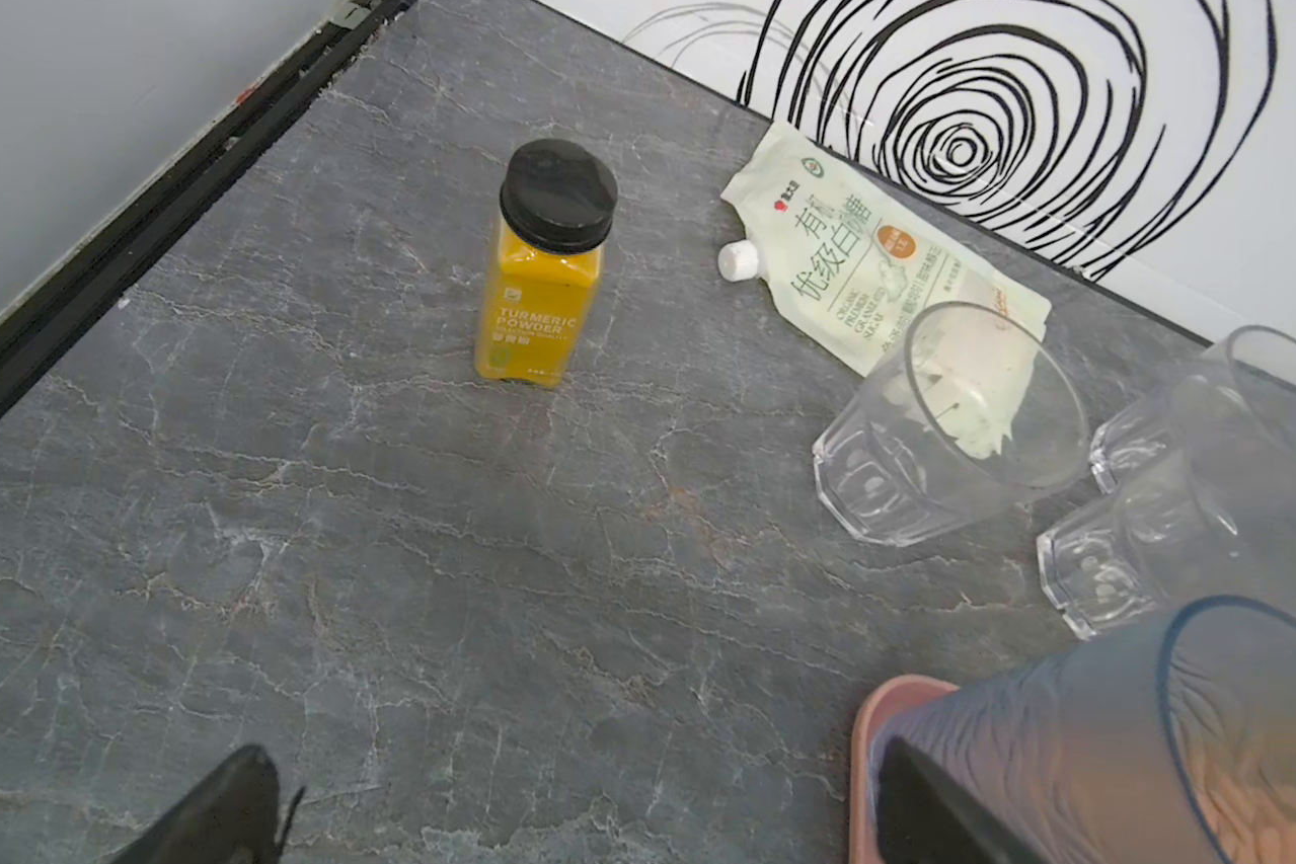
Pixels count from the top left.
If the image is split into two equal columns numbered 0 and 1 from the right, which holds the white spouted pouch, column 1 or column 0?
column 0
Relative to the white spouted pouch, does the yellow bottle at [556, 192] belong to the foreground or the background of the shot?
the foreground
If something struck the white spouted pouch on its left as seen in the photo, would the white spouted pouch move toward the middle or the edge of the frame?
the edge
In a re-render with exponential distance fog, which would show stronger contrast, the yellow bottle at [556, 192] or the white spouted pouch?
the yellow bottle
